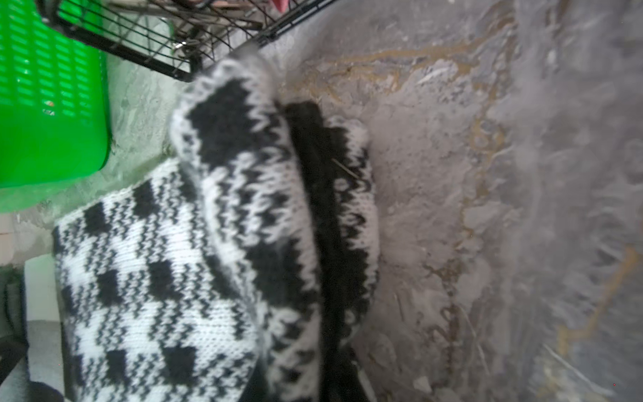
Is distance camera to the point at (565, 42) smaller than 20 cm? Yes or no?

yes

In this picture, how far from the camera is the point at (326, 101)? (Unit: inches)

About 4.4 in.

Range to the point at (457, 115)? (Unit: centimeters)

8.8 cm.

